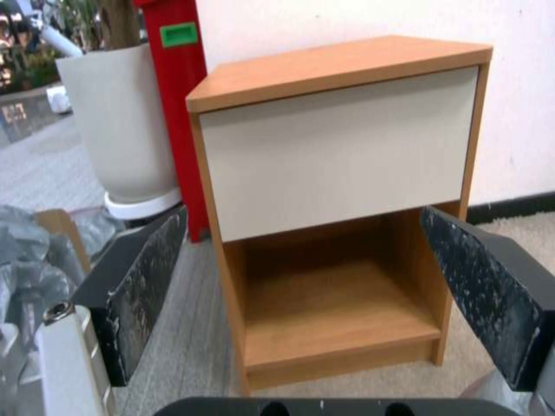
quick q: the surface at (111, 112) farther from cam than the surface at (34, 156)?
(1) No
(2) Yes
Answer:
(1)
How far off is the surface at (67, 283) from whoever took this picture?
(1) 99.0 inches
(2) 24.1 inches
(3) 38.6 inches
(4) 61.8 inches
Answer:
(2)
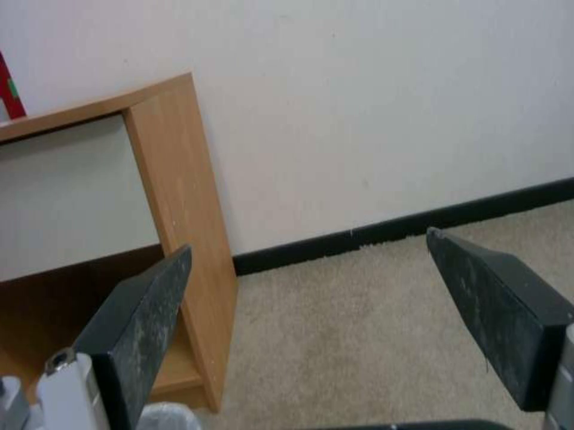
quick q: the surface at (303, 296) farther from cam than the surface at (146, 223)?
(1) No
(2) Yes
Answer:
(2)
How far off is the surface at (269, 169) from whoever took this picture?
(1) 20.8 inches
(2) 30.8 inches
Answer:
(2)
